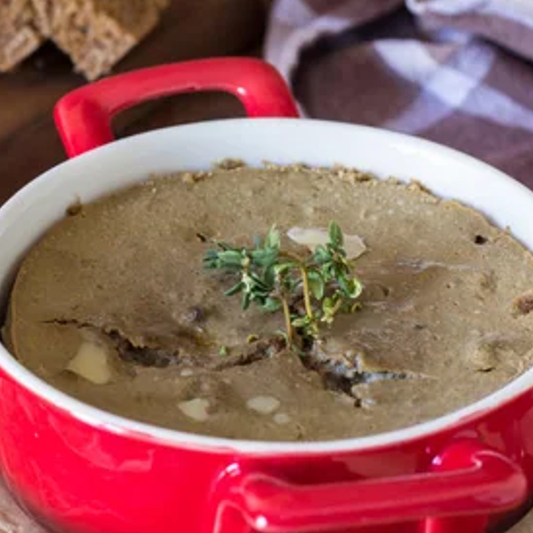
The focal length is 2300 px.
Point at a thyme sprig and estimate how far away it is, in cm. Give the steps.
Pixel: (290, 281)
Edge pixels: (205, 255), (356, 302)
Span in pixels = √((356 − 205)² + (302 − 255)²) = 158 px
Physical span ≈ 3.7 cm
Distance = focal length × physical span ÷ span in pixels = 2300 × 3.7 ÷ 158 = 53.9 cm
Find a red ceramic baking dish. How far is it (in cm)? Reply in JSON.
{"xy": [257, 479], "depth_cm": 48.1}
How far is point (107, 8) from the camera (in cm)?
75.6
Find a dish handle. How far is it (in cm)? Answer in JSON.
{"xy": [356, 506], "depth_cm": 47.6}
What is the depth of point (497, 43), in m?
0.75
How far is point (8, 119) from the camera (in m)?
0.73
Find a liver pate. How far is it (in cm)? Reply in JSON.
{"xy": [238, 360], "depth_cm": 53.3}
